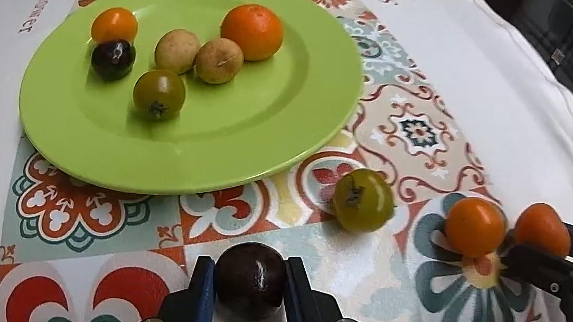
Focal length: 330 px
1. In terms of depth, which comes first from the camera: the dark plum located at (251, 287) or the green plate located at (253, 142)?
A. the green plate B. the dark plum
B
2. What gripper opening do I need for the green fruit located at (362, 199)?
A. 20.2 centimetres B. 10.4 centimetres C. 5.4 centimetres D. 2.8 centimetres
D
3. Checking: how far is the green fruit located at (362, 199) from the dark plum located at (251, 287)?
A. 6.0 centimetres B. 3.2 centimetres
A
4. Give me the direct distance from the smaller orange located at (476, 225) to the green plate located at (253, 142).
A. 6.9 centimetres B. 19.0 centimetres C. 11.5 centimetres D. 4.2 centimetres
C
